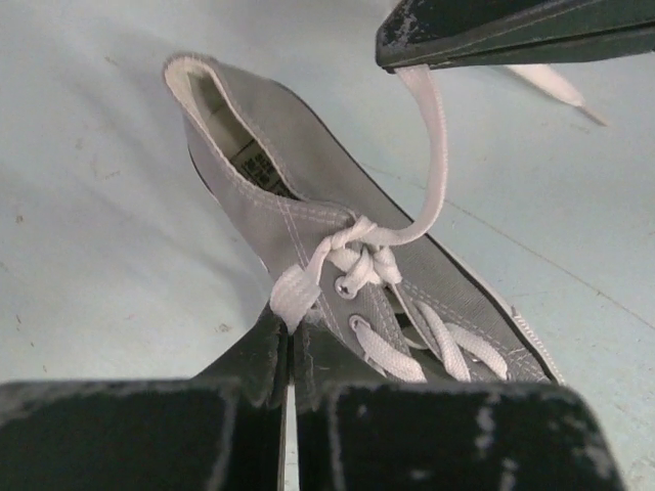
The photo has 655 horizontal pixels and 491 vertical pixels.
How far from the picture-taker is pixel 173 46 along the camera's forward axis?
0.24 meters

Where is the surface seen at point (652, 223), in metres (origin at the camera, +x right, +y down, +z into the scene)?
(0.161, -0.011, 0.227)

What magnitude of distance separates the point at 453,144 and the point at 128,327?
0.20 meters

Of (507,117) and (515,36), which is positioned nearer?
(515,36)

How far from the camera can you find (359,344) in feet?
0.55

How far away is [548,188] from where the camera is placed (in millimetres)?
230

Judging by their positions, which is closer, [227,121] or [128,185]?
[227,121]

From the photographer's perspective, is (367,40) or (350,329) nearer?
(350,329)

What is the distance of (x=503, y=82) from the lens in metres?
0.23

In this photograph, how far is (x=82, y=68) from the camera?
0.24m

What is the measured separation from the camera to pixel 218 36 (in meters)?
0.24

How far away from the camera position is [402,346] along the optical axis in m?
0.17

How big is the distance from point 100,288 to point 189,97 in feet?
0.43

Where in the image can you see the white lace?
[297, 294]

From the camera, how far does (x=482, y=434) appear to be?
32 millimetres

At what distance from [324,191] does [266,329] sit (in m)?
0.08

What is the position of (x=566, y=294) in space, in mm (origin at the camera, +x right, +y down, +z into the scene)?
(119, 24, 226)

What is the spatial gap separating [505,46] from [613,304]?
0.15m
